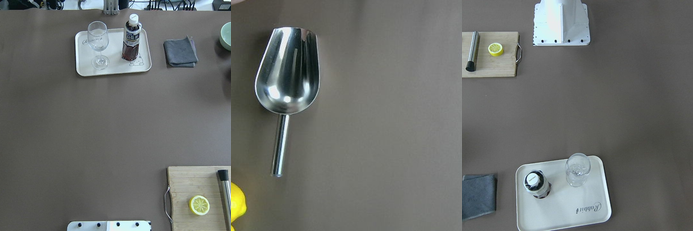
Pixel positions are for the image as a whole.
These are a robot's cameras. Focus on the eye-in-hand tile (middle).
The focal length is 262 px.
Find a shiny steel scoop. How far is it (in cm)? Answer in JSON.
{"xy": [288, 71], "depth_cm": 42.4}
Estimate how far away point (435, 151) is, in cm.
46.7
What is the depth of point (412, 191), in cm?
46.6
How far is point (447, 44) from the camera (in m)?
0.462
